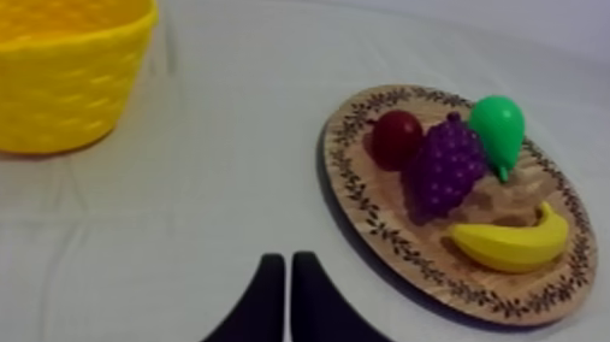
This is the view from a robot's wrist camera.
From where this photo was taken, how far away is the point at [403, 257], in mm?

around 366 mm

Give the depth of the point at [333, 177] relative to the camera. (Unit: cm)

around 41.4 cm

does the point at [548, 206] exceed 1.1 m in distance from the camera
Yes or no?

no

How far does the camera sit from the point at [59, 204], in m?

around 0.330 m

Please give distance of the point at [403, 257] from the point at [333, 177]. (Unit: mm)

around 96 mm

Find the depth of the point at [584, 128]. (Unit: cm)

around 67.3 cm

